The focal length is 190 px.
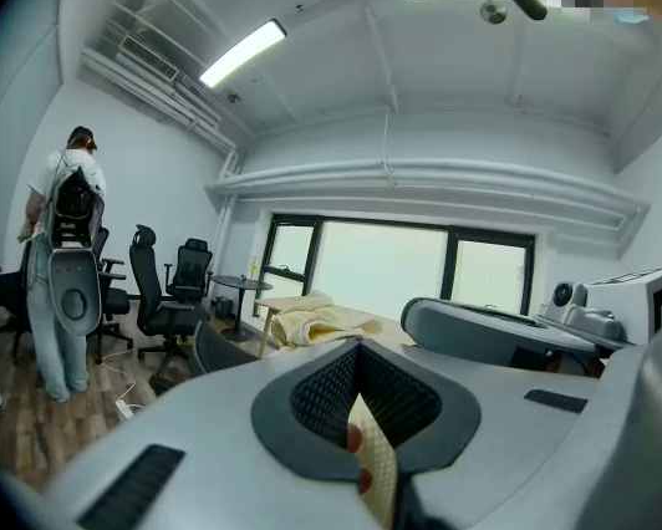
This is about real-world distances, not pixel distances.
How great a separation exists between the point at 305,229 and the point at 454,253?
2.21 metres

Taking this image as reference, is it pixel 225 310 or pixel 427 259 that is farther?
pixel 225 310

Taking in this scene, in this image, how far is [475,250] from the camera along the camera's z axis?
181.2 cm

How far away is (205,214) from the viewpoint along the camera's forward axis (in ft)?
10.52

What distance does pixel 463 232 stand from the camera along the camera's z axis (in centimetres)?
186.3

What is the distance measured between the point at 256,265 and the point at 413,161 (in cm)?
281.5

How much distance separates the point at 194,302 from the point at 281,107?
370.0 centimetres

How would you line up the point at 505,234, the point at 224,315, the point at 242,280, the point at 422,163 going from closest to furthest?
the point at 422,163, the point at 505,234, the point at 242,280, the point at 224,315

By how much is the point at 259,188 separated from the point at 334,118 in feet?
5.17

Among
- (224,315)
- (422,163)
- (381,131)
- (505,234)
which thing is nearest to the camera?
(422,163)

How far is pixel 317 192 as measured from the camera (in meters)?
2.49

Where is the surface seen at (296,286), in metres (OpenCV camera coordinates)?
(-0.536, 0.341, 2.939)

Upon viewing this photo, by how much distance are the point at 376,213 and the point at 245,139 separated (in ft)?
10.85

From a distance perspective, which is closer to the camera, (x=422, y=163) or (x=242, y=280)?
(x=422, y=163)

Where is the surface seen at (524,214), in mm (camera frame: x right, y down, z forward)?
(1999, -500, 1311)

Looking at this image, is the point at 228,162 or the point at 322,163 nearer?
the point at 322,163

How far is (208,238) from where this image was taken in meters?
3.35

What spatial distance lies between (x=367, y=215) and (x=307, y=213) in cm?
101.3

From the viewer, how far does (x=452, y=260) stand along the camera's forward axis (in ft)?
6.22

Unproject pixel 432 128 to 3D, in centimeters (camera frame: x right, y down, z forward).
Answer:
(120.8, -167.8, 175.4)

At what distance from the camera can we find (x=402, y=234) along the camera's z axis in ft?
7.42

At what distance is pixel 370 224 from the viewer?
249.3cm

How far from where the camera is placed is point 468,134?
1547mm
